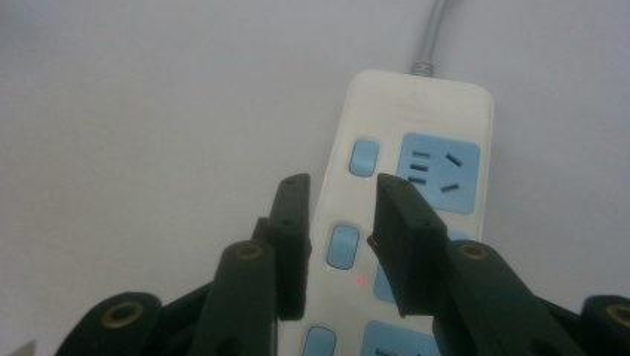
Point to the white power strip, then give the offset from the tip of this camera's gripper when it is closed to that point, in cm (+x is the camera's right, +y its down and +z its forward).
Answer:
(415,117), offset (4.0, -3.6, 4.4)

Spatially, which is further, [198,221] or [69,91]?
[69,91]

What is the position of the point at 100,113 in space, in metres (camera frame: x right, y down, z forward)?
(-0.142, -0.043, 0.212)

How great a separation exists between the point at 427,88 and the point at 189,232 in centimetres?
14.8

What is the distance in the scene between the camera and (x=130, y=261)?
177mm

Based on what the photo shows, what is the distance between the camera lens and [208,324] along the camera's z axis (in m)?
0.051

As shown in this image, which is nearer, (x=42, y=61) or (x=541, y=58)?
(x=541, y=58)

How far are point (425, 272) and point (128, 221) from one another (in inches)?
6.81

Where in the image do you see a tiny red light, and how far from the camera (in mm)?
(360, 282), 133 mm

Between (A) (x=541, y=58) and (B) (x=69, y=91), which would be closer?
(A) (x=541, y=58)

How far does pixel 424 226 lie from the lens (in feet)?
0.235

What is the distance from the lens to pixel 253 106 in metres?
0.203

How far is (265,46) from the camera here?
217mm

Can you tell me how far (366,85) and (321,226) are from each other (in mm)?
77

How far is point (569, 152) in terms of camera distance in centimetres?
17.3

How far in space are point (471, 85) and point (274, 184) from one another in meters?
0.115

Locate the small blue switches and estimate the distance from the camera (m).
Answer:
[342, 246], 0.138 m

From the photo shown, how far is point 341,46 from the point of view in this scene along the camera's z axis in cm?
21.1

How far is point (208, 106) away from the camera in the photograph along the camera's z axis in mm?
206

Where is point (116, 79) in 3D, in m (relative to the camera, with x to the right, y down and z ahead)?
(-0.136, -0.068, 0.221)
